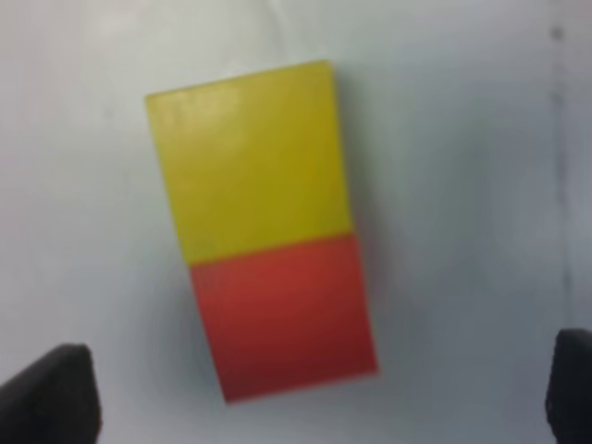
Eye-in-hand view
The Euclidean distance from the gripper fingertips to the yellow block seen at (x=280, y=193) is 0.038 metres.
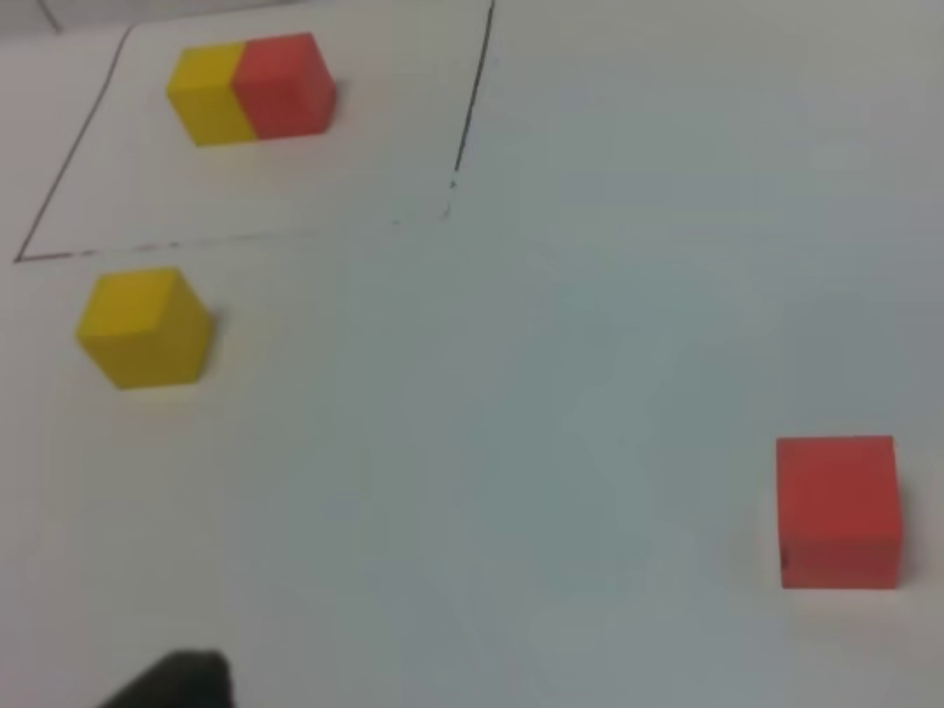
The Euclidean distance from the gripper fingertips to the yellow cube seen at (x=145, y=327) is 0.393 metres.
